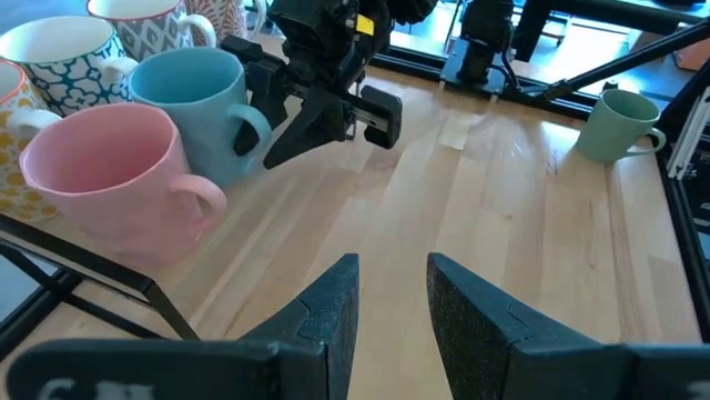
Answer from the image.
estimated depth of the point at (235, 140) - 12.2 inches
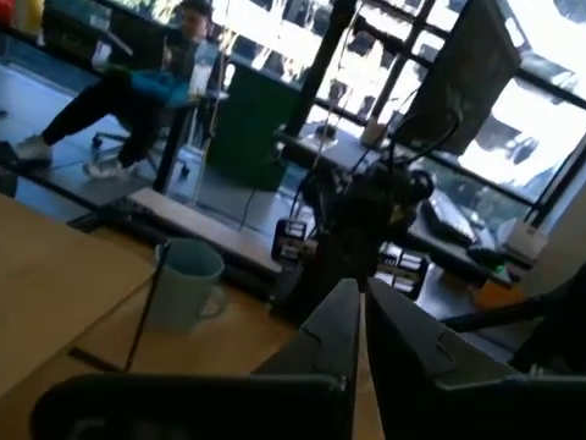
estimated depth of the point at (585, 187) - 114.3 inches
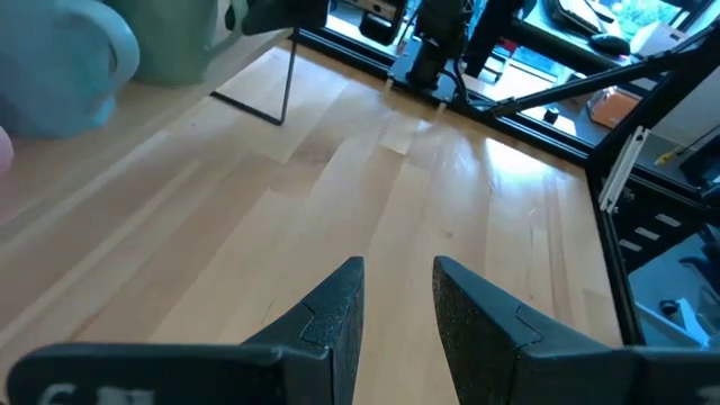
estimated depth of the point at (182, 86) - 11.3 inches
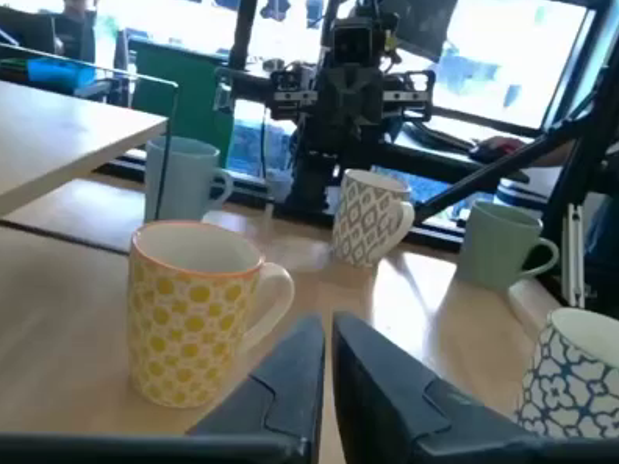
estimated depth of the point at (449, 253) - 30.8 inches
